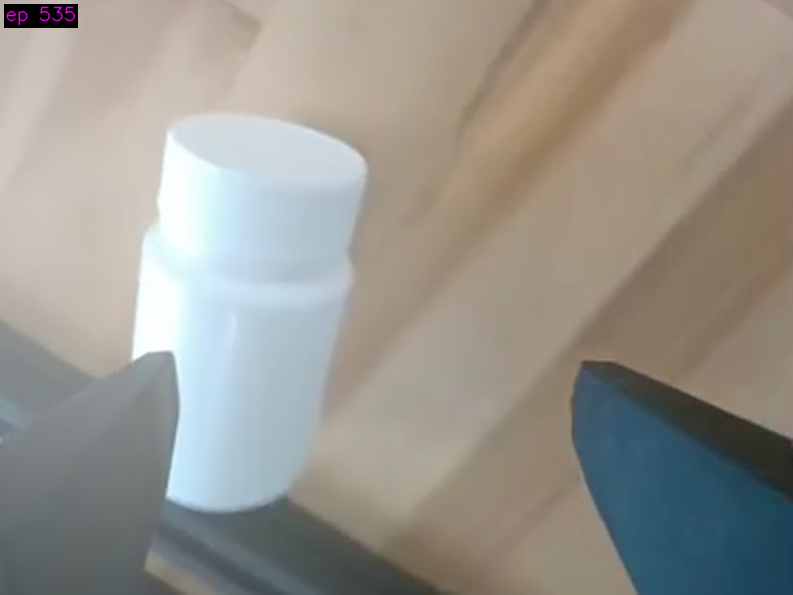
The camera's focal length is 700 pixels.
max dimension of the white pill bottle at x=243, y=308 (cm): 7.8
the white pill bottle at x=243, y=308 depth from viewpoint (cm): 11.9
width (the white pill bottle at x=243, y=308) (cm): 3.7
